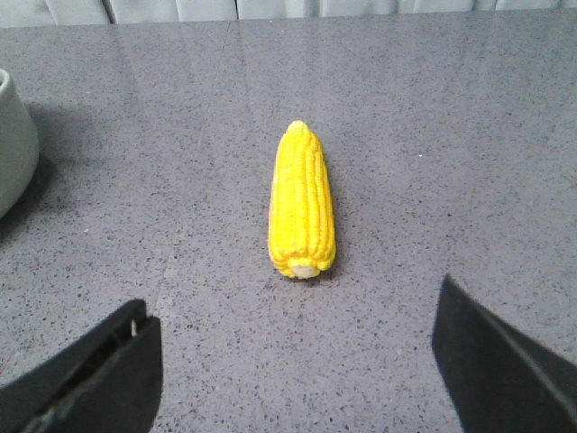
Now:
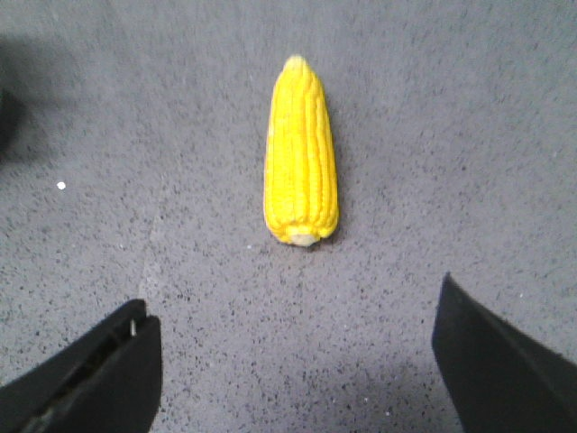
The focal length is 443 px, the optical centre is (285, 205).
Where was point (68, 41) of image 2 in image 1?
[98, 112]
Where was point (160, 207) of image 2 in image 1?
[175, 248]
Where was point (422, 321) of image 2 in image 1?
[415, 348]
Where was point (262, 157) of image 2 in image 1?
[267, 204]
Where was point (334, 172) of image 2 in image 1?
[331, 214]
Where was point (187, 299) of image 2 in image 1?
[196, 328]
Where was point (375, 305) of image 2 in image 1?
[371, 333]
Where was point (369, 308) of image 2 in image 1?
[365, 336]
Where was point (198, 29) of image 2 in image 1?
[213, 102]
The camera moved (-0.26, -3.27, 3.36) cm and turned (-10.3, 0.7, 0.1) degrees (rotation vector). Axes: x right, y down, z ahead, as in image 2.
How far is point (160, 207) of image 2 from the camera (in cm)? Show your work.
Same point in image 1: (175, 248)
Lens distortion: small
Corrected for the turn = (175, 248) rotated by (10.3, -0.7, -0.1) degrees = (169, 168)
Disparity in y = 168 - 207 = -39 px
Pixels from centre = 168 - 205 = -37 px
Depth = (focal length * move down - pixels from centre * move ahead) / disparity = (443 * (-3.27) - (-37) * 3.36) / (-39) = (-1448.61 - (-124.32)) / (-39) = -1324.29 / (-39) = 34.0 cm
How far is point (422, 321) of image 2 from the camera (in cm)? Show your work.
Same point in image 1: (415, 348)
Lens distortion: small
Corrected for the turn = (415, 348) rotated by (10.3, -0.7, -0.1) degrees = (404, 263)
Disparity in y = 263 - 321 = -58 px
Pixels from centre = 263 - 205 = 58 px
Depth = (focal length * move down - pixels from centre * move ahead) / disparity = (443 * (-3.27) - 58 * 3.36) / (-58) = (-1448.61 - 194.88) / (-58) = -1643.49 / (-58) = 28.3 cm
